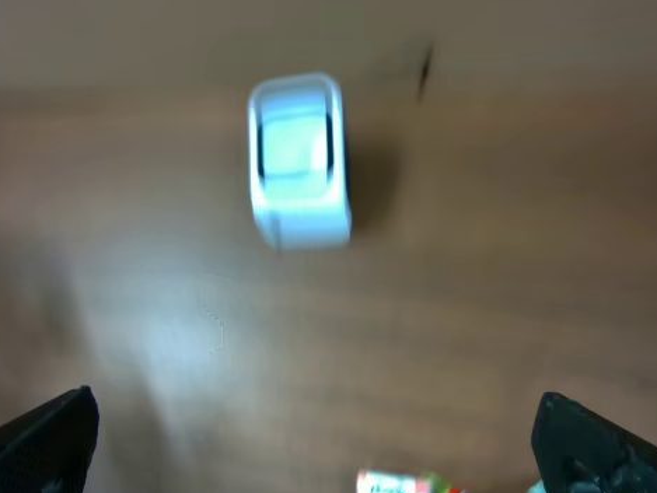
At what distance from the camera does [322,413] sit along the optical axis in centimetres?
38.5

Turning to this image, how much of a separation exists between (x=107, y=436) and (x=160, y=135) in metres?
0.348

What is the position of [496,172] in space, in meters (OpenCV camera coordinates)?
(0.160, -0.070, 0.438)

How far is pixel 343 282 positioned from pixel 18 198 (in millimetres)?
452

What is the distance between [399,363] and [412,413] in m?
0.041

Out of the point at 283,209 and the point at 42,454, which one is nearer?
the point at 42,454

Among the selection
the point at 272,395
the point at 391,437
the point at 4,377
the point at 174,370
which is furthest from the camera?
the point at 4,377

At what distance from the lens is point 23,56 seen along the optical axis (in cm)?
56.2

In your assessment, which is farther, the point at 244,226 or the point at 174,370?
the point at 244,226

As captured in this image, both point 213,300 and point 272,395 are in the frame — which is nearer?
point 272,395

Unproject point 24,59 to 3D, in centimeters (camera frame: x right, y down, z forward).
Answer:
(-39.1, -24.1, 56.7)

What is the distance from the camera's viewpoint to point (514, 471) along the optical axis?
13.34 inches

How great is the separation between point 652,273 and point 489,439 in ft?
0.618

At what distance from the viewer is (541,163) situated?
17.01 inches

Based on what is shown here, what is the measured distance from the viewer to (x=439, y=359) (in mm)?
382

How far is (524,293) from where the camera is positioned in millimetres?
389

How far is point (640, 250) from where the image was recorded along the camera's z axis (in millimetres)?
381

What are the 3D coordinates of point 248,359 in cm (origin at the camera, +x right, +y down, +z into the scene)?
(-7.4, 10.4, 41.8)

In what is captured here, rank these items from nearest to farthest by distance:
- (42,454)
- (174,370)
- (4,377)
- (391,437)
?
1. (42,454)
2. (391,437)
3. (174,370)
4. (4,377)

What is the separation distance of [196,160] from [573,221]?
39.9cm

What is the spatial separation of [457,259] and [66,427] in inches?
14.56

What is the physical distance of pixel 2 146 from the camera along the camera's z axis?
0.624 metres

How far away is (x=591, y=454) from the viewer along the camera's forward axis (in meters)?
0.077
